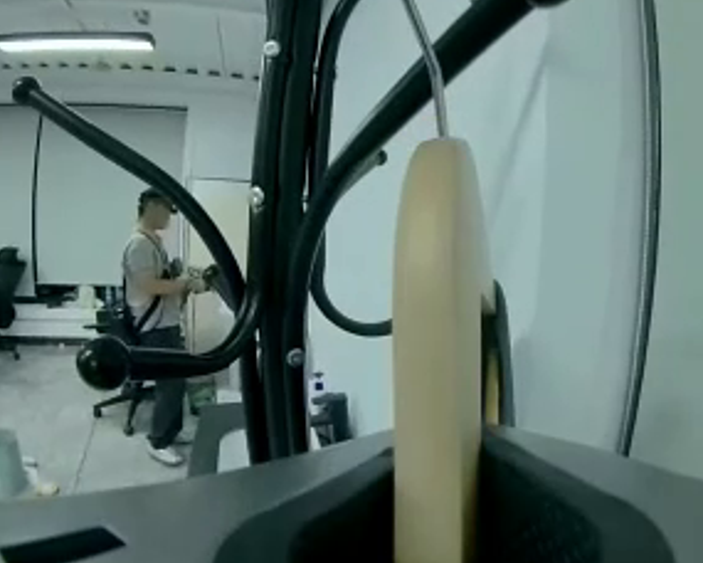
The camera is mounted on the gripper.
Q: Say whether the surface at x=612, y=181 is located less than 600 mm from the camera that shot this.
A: yep
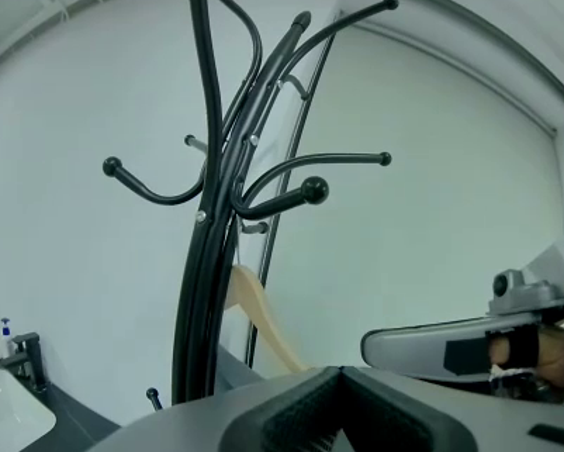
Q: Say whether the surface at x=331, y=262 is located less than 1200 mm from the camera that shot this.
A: yep
